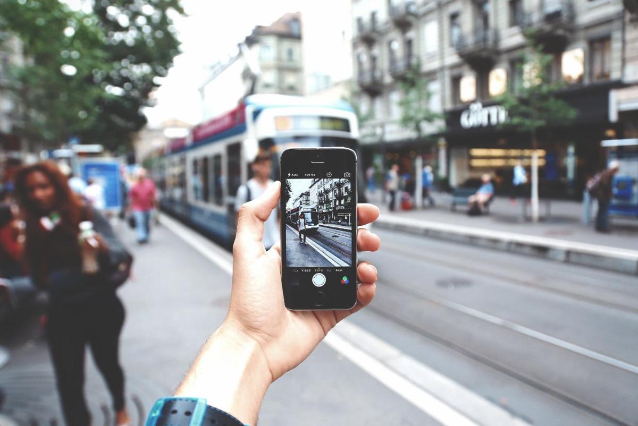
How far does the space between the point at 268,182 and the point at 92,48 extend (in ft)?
27.2

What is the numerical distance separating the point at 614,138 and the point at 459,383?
18.0 m

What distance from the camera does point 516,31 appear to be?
1080cm

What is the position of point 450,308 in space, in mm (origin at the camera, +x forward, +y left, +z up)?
(6414, -1709, -1244)

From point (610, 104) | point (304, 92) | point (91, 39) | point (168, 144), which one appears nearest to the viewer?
point (304, 92)

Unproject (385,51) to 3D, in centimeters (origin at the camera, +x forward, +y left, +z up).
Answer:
(1144, -155, 376)

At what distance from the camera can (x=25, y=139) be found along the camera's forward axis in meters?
37.0

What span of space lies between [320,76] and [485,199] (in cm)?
1490

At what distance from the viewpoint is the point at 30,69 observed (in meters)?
20.8

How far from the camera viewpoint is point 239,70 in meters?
5.16

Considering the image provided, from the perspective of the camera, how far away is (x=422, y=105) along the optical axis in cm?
2098

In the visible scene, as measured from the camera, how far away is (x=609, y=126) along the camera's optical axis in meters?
18.8

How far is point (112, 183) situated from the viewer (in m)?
20.9

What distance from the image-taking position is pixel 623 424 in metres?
3.38

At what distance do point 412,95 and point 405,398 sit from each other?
1896cm

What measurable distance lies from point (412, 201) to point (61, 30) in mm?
15806

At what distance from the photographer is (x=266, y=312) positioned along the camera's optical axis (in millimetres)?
1455

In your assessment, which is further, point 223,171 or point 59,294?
point 223,171

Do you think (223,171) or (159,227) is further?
(159,227)

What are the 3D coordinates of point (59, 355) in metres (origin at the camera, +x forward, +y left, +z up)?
(3.26, 1.72, -0.94)

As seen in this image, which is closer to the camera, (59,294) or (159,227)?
(59,294)

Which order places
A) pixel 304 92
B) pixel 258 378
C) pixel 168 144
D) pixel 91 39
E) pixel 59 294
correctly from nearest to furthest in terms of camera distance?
pixel 258 378 < pixel 59 294 < pixel 304 92 < pixel 91 39 < pixel 168 144

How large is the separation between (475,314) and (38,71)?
809 inches
